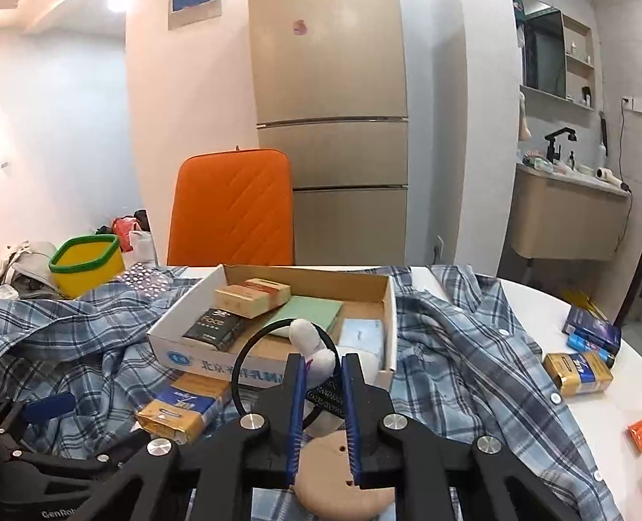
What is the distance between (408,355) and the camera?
30.3 cm

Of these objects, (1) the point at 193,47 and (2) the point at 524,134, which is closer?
(2) the point at 524,134

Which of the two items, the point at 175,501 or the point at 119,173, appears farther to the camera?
the point at 119,173

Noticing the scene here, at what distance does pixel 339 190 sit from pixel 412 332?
813 millimetres

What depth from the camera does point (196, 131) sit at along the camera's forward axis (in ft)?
4.839

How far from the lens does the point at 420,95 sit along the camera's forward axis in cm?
135.6

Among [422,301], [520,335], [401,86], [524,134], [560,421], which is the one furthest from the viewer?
[524,134]

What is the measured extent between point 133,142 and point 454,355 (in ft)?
6.348

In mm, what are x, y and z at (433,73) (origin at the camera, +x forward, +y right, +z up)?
(1266, 561, 957)

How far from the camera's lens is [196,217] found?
739 millimetres

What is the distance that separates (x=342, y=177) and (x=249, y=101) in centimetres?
76.6

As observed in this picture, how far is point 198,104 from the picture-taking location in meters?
1.402

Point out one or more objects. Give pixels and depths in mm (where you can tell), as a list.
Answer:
- white plush bunny [310, 341]: 121 mm
- cardboard box [273, 376]

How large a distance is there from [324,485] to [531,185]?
136.0 cm

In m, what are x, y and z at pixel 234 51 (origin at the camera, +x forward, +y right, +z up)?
(1.269, -0.442, 1.089)

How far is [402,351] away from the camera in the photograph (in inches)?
12.48

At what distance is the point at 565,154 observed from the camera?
128.4cm

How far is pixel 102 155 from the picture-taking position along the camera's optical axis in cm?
248.8
